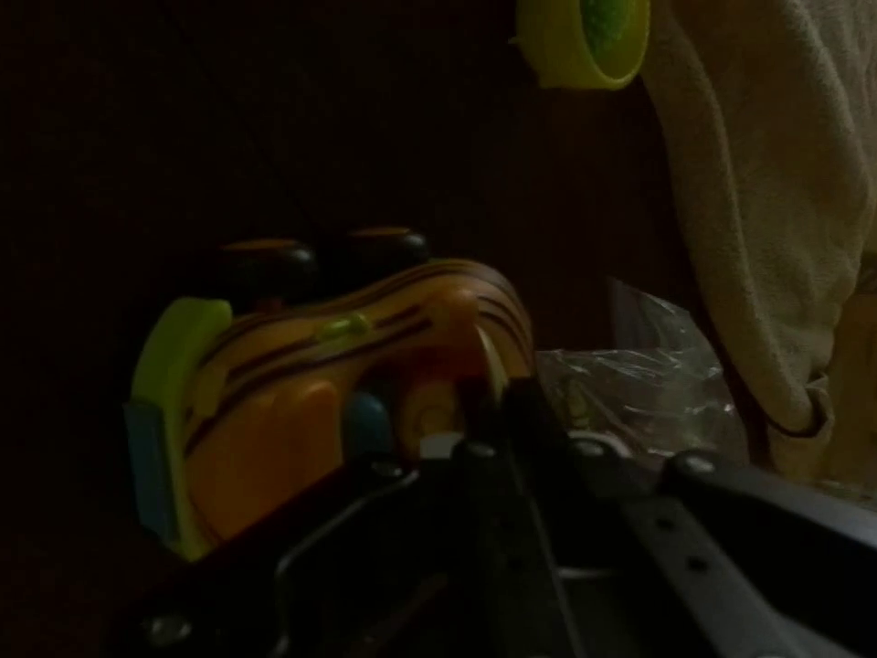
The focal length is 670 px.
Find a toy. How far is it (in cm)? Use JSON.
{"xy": [280, 389], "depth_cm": 14.6}
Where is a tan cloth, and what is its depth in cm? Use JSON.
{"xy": [767, 74], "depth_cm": 41.9}
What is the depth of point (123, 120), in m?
0.162
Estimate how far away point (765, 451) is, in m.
0.549
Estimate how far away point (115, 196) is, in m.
0.162
